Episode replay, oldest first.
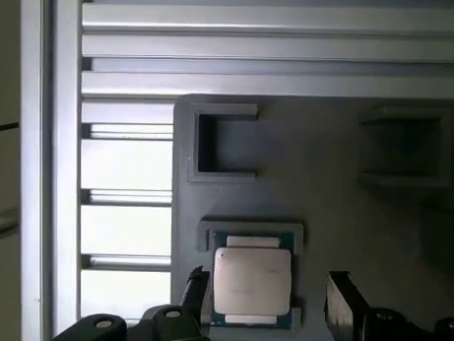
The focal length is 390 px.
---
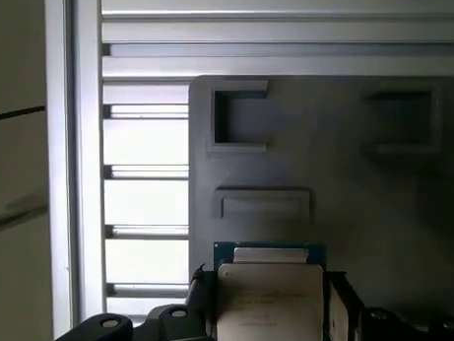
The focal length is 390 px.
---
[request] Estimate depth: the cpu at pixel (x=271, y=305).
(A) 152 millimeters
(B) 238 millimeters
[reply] A
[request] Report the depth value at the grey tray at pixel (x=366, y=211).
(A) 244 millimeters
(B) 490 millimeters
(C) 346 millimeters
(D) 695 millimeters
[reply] A
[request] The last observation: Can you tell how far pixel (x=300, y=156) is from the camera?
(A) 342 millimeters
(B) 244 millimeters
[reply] B
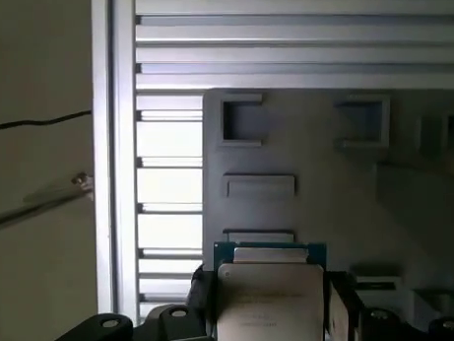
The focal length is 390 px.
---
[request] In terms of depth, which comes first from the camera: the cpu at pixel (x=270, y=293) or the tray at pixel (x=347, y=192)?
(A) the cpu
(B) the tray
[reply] A
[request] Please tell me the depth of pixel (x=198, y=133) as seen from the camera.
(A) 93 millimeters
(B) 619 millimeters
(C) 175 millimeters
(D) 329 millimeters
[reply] D
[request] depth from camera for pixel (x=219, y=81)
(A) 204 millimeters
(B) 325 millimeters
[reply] B
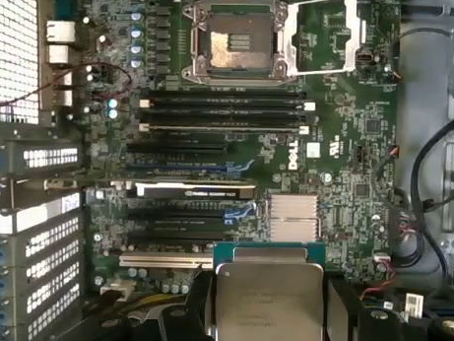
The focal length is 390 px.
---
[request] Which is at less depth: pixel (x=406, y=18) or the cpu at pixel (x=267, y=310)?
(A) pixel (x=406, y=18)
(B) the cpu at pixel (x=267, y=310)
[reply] B
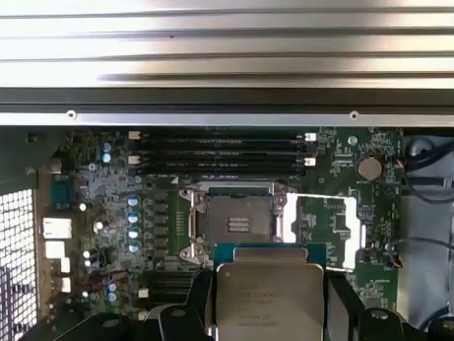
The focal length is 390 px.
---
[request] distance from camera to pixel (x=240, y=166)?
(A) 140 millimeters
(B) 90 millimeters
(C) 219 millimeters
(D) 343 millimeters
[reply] D
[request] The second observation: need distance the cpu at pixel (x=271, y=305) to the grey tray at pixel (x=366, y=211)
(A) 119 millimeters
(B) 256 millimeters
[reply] A
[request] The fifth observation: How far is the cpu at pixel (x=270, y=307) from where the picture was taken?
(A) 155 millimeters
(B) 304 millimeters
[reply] A
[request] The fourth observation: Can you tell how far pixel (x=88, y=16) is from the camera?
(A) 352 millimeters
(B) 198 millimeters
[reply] A
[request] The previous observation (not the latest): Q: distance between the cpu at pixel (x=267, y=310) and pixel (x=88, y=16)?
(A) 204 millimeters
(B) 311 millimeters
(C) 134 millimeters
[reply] B
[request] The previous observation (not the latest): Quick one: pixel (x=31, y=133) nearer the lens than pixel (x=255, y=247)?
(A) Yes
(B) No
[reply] B
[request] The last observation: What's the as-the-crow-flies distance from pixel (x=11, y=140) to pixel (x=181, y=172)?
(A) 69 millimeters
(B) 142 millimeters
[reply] B
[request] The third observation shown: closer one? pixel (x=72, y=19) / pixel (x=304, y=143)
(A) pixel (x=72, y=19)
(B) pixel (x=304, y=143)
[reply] B
